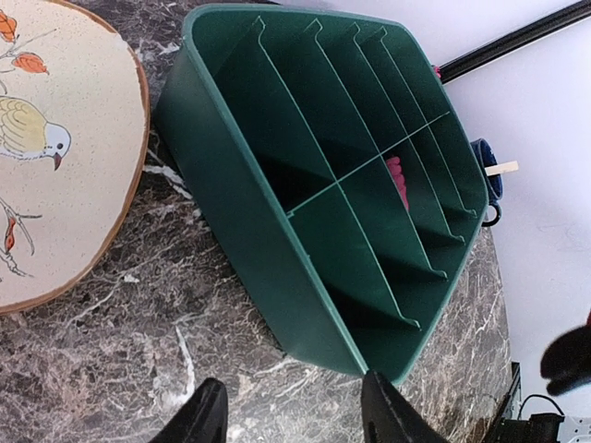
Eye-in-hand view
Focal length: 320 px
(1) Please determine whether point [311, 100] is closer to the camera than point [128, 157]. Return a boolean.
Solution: False
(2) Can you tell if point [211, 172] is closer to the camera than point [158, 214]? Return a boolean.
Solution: True
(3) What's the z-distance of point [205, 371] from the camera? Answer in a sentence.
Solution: The picture puts point [205, 371] at a depth of 17.9 centimetres.
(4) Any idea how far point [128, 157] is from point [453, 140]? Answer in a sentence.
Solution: distance from point [128, 157] to point [453, 140] is roughly 33.9 centimetres
